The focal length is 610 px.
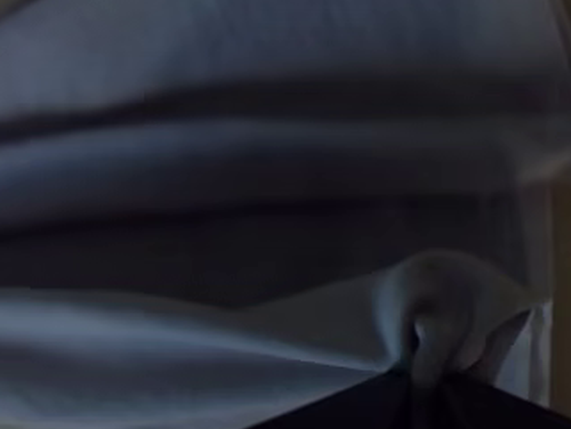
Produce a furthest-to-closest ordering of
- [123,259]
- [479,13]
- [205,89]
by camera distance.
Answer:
[123,259] > [205,89] > [479,13]

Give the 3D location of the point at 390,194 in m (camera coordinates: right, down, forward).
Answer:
(0.030, -0.006, 0.174)

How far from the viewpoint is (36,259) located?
0.23 m

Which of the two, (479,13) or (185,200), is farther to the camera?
(185,200)

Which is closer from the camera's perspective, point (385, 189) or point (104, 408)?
point (385, 189)

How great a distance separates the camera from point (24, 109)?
21.9 centimetres

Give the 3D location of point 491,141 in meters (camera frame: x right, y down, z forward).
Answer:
(0.057, -0.021, 0.163)

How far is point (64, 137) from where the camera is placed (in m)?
0.21

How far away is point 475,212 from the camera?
16.6 centimetres

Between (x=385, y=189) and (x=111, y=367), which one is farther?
(x=111, y=367)

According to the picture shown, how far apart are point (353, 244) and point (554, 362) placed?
7.9 centimetres

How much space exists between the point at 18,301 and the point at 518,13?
197 mm

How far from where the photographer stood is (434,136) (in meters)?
0.16

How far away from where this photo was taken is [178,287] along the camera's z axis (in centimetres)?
20.1

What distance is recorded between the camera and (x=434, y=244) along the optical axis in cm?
17.0

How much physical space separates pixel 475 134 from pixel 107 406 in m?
0.16

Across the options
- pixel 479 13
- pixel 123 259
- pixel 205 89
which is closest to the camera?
pixel 479 13

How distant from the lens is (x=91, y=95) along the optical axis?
20.6 centimetres

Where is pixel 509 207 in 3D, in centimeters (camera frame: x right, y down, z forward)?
(6.3, -0.2, 16.5)

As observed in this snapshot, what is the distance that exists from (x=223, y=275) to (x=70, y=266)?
0.07 meters

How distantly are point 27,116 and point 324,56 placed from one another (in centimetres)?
11.8

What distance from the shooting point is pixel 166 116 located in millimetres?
196

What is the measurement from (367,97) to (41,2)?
0.15 m
